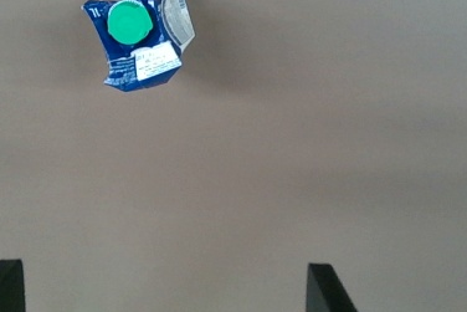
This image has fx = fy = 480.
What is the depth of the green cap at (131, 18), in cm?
36.0
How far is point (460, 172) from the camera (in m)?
0.599
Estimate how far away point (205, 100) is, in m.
0.581
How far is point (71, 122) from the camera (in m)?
0.591
